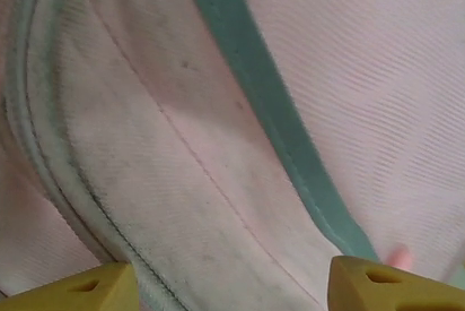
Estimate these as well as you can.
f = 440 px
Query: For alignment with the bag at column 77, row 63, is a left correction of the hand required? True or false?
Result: true
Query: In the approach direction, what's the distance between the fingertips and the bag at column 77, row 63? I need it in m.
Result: 0.009 metres
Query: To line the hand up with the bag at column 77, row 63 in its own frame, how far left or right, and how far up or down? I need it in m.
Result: left by 0.029 metres, up by 0.045 metres
